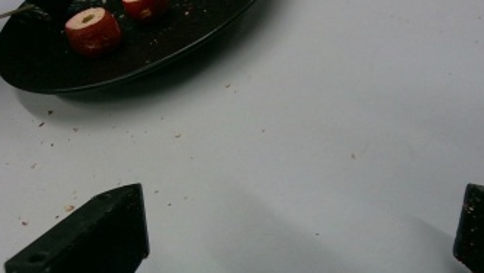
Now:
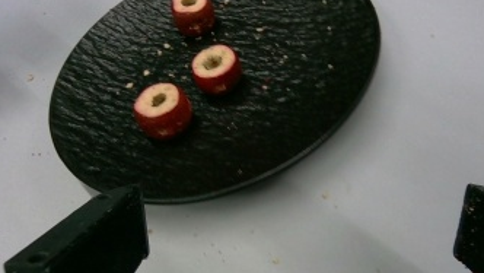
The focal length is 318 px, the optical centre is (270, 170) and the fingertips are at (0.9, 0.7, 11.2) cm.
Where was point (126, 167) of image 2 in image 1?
[55, 75]
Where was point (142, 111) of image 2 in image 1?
[71, 26]
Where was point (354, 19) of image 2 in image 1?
out of view
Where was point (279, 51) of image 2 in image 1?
out of view
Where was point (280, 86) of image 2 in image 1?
[199, 11]
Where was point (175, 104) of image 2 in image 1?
[100, 19]
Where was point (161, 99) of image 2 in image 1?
[89, 18]
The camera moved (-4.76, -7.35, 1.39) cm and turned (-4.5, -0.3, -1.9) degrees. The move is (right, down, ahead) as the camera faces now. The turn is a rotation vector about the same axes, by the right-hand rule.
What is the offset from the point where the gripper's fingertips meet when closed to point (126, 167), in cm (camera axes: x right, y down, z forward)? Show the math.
Same point in image 1: (55, 75)
Lens distortion: small
With the camera's turn undone = (55, 75) rotated by (4.5, 0.3, 1.9) degrees = (55, 40)
Shift in y = 40 - 167 = -127 px
Pixels from centre = 40 - 170 = -130 px
Depth = (focal length * move down - pixels from centre * move ahead) / shift = (318 * (-7.35) - (-130) * 1.39) / (-127) = (-2337.3 - (-180.7)) / (-127) = -2156.6 / (-127) = 17.0 cm
Right of the camera = (x - centre x) * depth / focal length = (126 - 270) * 17.0 / 318 = -7.7 cm
Down from the camera = (y - centre y) * depth / focal length = (167 - 170) * 17.0 / 318 = -0.2 cm
From the fingertips = (right, down, depth) - fingertips = (-7.7, -0.2, 17.0) - (0.9, 0.7, 11.2) = (-8.6, -0.9, 5.8) cm
Would closing now pinch that exact spot? no
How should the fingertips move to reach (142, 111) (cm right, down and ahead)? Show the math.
Same point in image 1: (71, 26)
Lens distortion: small
With the camera's turn undone = (71, 26) rotated by (4.5, 0.3, 1.9) degrees = (71, -12)
Shift in y = -12 - 111 = -123 px
Pixels from centre = -12 - 170 = -182 px
Depth = (focal length * move down - pixels from centre * move ahead) / shift = (318 * (-7.35) - (-182) * 1.39) / (-123) = (-2337.3 - (-252.98)) / (-123) = -2084.32 / (-123) = 16.9 cm
Right of the camera = (x - centre x) * depth / focal length = (142 - 270) * 16.9 / 318 = -6.8 cm
Down from the camera = (y - centre y) * depth / focal length = (111 - 170) * 16.9 / 318 = -3.1 cm
From the fingertips = (right, down, depth) - fingertips = (-6.8, -3.1, 16.9) - (0.9, 0.7, 11.2) = (-7.7, -3.8, 5.7) cm
Would closing now pinch that exact spot? no
